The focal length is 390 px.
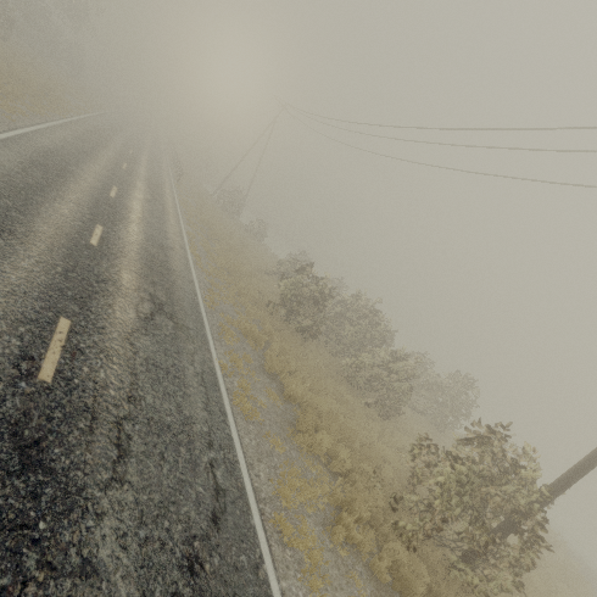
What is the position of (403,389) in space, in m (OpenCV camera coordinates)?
(4.21, 3.73, 15.93)

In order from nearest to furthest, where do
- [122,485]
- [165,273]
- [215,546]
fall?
[122,485] < [215,546] < [165,273]

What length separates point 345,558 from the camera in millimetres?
7063

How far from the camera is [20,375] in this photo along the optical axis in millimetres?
4889

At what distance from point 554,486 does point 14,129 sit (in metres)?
19.8

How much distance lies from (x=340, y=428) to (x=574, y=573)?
13839mm

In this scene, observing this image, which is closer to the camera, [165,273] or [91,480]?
[91,480]

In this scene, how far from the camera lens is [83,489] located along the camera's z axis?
13.8 ft

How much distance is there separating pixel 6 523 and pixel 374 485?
793 centimetres

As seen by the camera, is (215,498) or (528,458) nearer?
(215,498)

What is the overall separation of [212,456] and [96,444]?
213 cm

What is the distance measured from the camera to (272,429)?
9196 millimetres

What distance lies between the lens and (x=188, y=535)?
4.75 m

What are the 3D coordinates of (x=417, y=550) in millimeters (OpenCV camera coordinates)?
(2680, 5760, 8762)

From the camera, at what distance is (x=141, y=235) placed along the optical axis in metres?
13.6

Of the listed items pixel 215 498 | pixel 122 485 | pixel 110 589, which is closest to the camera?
pixel 110 589

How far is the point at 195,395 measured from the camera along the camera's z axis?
25.0 feet

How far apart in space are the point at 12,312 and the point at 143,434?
2799 millimetres

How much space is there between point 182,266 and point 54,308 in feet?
25.5

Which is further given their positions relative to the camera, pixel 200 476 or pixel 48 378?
pixel 200 476

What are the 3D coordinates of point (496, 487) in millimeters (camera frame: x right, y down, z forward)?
(4306, 4181, 8619)

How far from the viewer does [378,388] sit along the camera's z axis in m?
16.2
